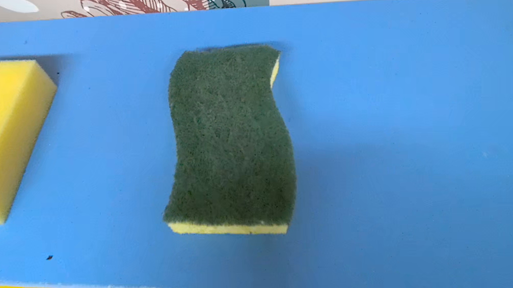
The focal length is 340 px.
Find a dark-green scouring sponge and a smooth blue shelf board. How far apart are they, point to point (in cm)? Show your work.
Dark-green scouring sponge: at (232, 195), depth ≈ 18.2 cm
Smooth blue shelf board: at (493, 180), depth ≈ 18.8 cm
Offset across the image ≈ 14.3 cm
Depth offset = 18.8 - 18.2 = 0.6 cm
Total distance = √(offset across the image² + depth offset²) = √(14.3² + 0.6²) = 14.3 cm
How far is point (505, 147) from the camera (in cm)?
19.6
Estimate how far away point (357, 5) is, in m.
0.27
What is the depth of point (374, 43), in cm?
24.7
